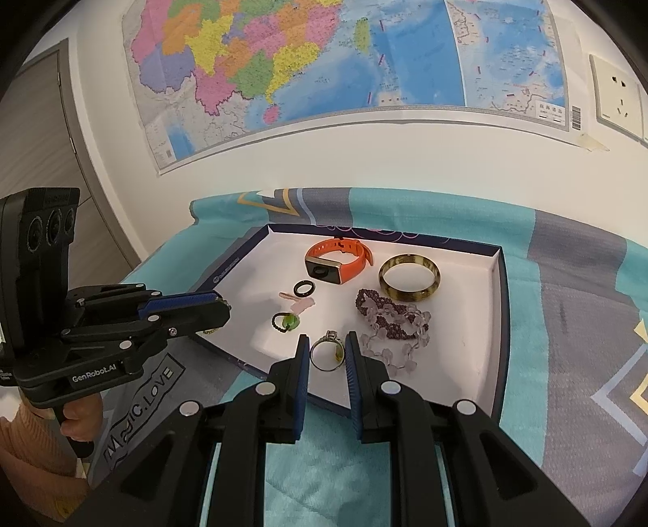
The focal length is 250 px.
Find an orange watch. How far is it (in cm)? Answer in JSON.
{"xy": [325, 269], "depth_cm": 25.2}
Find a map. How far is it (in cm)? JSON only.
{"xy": [295, 72], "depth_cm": 25.2}
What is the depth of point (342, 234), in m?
0.290
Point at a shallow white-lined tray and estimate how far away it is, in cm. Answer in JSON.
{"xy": [460, 361], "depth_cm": 16.3}
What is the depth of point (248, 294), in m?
0.275
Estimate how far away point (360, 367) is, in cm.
9.3
